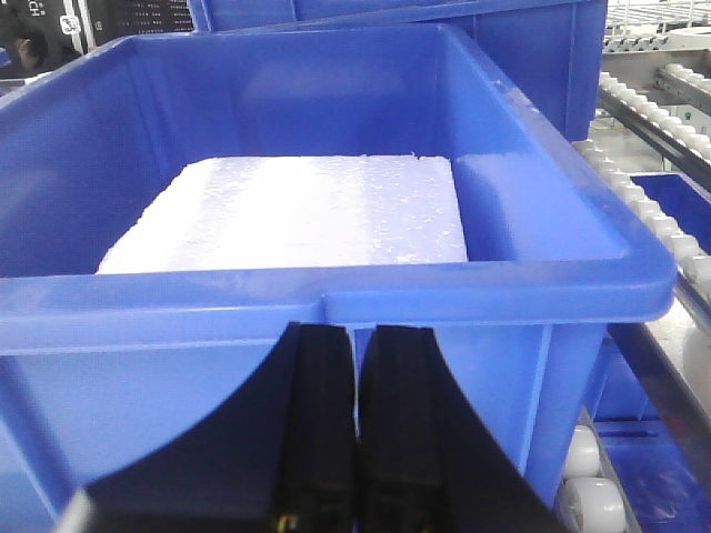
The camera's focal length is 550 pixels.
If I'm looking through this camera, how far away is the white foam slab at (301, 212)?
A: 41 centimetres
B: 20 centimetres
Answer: A
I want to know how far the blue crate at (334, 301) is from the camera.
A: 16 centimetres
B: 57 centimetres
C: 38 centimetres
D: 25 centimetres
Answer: A
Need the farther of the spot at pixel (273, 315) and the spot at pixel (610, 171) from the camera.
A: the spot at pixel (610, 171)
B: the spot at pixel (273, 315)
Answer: A
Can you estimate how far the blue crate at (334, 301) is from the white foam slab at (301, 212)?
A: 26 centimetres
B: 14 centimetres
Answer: A
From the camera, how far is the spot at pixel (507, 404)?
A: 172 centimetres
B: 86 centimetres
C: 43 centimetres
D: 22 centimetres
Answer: D
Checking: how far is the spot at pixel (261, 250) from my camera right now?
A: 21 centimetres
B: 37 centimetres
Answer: B
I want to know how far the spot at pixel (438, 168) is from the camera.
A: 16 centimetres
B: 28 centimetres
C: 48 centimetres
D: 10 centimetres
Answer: C
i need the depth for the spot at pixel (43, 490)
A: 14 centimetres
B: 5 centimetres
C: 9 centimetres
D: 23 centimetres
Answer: D
